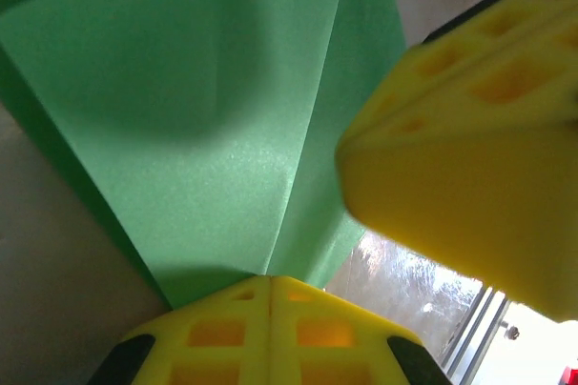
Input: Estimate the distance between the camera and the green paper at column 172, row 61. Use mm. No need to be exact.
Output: 68 mm.
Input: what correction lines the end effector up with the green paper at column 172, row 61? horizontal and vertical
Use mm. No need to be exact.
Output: Move the gripper 18 mm left and 58 mm up.
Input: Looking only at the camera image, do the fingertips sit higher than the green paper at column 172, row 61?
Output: No.
